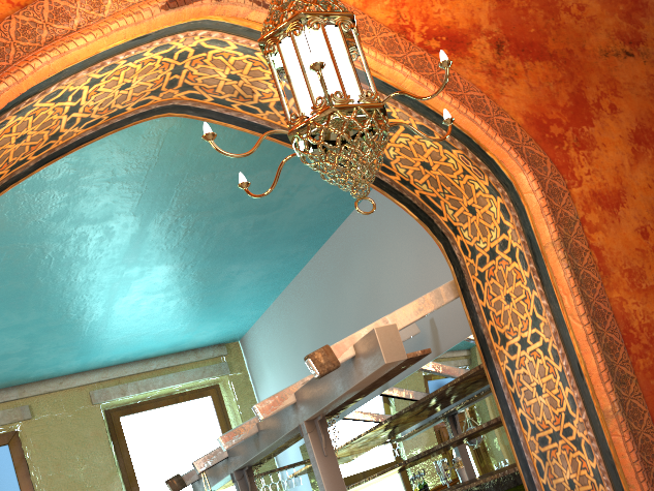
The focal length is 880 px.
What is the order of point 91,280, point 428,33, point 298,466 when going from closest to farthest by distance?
point 428,33 → point 91,280 → point 298,466

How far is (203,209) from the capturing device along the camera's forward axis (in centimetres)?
820

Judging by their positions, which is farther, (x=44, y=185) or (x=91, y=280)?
(x=91, y=280)

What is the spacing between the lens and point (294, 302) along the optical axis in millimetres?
11026

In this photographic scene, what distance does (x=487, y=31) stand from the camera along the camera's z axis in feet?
20.2

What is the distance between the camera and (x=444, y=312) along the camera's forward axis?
7965 mm

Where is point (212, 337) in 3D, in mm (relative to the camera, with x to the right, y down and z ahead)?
(-1514, 1258, 12415)

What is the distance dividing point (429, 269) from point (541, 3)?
2657 mm

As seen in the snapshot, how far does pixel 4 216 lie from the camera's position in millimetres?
7305

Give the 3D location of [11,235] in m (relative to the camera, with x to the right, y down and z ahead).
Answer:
(-2.41, -0.04, 7.64)

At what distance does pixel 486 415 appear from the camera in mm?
7461

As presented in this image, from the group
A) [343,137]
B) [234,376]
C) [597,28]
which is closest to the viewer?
[343,137]

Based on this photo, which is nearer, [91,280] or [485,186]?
[485,186]

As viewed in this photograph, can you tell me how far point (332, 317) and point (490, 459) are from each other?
3.16m

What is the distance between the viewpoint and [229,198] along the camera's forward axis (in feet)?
26.7

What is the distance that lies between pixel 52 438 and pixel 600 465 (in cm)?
821

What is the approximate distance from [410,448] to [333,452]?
1.75 metres

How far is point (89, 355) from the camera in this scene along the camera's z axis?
37.6ft

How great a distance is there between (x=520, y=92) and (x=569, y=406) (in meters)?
2.18

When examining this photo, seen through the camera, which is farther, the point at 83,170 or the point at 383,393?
the point at 383,393

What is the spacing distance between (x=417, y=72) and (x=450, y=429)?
3662mm

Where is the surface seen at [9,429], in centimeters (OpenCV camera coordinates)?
(-380, 230, 1170)

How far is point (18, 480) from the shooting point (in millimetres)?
11525
